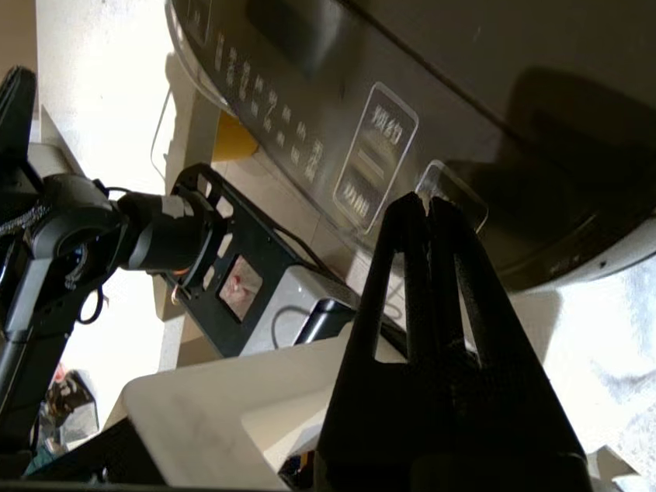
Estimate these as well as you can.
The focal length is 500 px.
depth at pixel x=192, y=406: 10 inches
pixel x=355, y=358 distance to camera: 3 inches
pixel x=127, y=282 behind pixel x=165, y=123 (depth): 9 inches
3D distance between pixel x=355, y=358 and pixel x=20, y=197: 16 inches
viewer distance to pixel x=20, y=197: 16 inches
